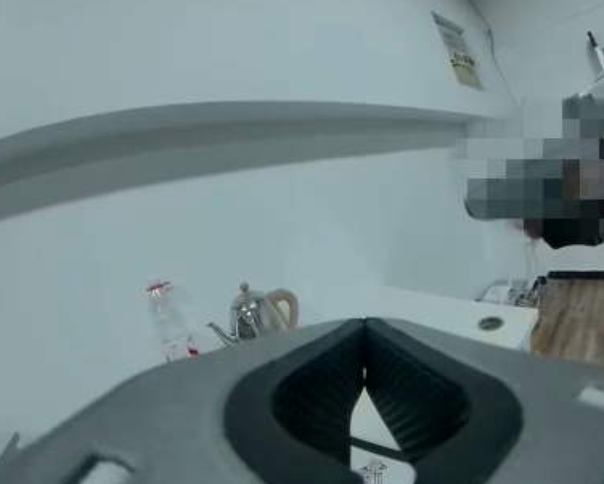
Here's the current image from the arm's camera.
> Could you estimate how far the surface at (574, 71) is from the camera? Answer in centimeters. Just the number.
76.8
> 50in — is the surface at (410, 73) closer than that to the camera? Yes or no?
yes
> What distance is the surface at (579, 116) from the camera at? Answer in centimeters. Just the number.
8.6
